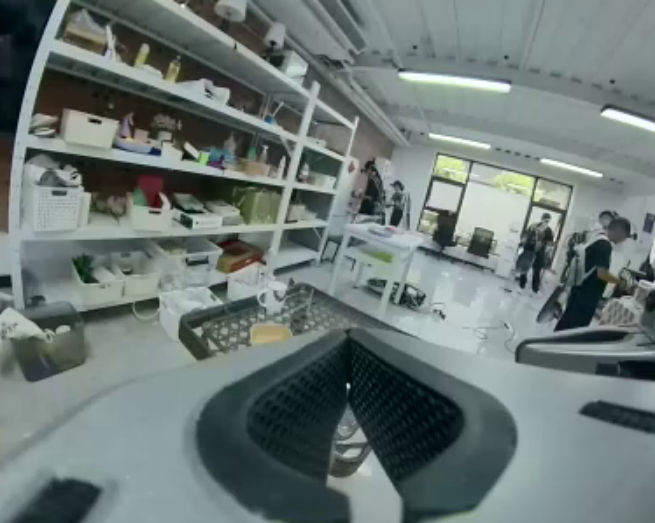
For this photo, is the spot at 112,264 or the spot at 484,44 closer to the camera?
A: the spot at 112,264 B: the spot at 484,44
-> A: the spot at 112,264
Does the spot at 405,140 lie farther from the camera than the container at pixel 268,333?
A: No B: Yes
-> B: Yes
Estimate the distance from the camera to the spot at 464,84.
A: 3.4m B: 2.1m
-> B: 2.1m
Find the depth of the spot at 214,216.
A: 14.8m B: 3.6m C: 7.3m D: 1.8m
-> D: 1.8m
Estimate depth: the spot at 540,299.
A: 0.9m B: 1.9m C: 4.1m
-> C: 4.1m
